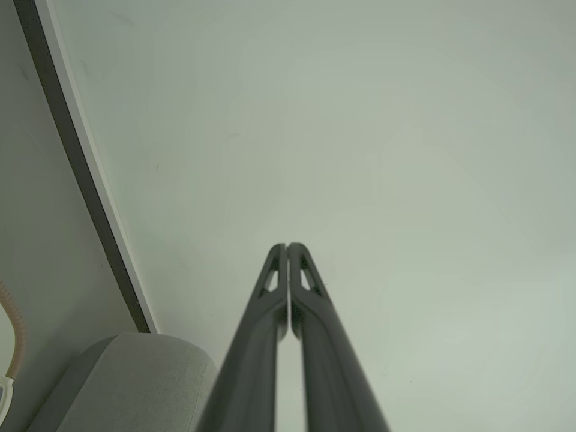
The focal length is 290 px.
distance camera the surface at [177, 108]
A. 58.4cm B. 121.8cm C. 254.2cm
A
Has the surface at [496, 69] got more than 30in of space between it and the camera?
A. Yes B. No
B
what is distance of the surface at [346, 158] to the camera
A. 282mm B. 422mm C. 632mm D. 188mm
C
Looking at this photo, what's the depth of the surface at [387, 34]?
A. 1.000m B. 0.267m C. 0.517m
C
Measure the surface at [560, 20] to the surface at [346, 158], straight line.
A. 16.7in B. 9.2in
A
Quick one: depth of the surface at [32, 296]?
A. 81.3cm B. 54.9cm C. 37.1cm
B
